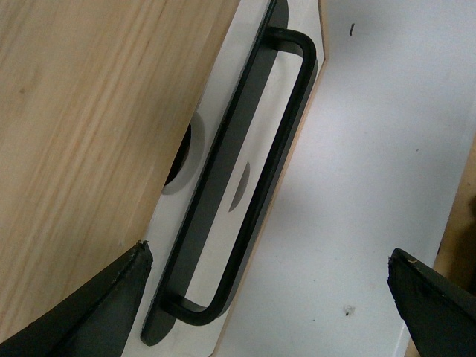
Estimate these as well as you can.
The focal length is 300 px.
end effector tip to the handle at x=294, y=111 distance (centimeters)	8.4
